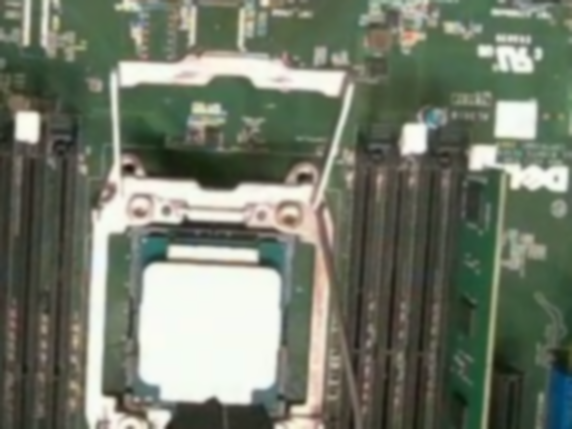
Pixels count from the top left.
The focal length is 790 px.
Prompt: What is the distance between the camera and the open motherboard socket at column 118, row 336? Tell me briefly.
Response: Close to 25.4 cm.

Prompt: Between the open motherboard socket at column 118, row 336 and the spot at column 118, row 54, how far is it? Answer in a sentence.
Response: I get 9.0 cm.

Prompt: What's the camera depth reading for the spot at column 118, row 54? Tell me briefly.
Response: Depth: 24.2 cm.

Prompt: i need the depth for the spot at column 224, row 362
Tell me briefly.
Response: About 25.2 cm.

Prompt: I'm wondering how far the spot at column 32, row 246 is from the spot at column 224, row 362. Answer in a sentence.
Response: They're about 7.0 cm apart.

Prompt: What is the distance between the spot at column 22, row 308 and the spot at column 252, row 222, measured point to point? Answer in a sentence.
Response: I'd say 7.8 cm.

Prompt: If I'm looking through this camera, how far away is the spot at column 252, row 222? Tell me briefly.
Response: 25.0 cm.

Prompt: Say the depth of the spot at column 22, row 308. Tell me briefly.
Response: About 24.6 cm from the camera.

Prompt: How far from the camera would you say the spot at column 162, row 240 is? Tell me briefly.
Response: 24.7 cm from the camera.

